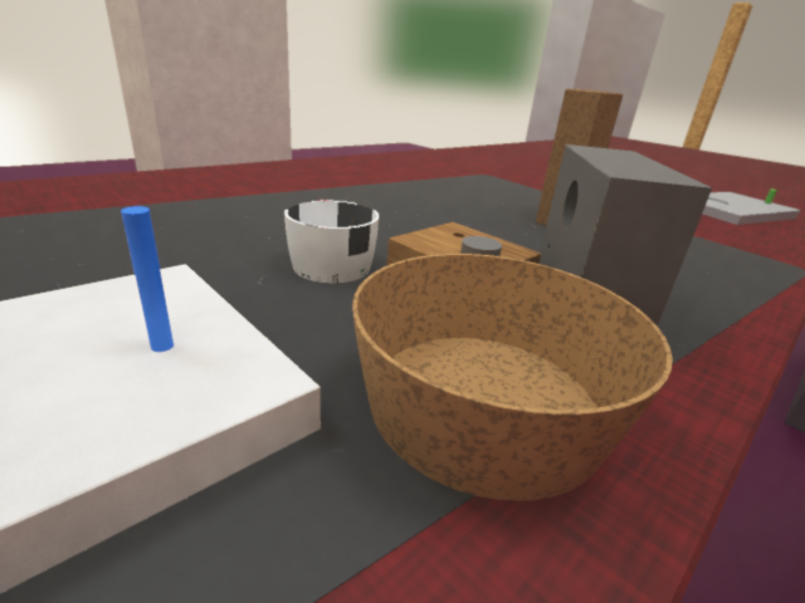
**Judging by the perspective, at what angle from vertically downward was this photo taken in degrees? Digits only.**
63

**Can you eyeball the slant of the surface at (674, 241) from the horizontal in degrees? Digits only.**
90

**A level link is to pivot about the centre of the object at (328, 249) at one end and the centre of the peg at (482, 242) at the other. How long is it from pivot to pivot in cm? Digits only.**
9

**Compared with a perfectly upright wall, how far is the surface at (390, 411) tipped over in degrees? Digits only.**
11

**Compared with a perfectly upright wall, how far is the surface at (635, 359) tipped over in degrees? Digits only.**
10

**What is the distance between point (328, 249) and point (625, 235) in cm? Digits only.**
15

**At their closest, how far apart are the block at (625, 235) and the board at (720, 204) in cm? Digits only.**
29

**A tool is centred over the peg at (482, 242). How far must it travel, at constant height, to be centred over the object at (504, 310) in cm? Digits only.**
10

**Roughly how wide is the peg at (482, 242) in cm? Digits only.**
2

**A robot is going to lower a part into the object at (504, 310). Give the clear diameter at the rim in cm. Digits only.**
11

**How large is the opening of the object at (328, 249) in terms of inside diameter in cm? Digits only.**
5

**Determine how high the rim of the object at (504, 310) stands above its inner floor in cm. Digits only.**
4

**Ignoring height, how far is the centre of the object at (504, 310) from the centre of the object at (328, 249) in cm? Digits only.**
15

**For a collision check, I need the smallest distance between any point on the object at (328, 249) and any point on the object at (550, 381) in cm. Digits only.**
7

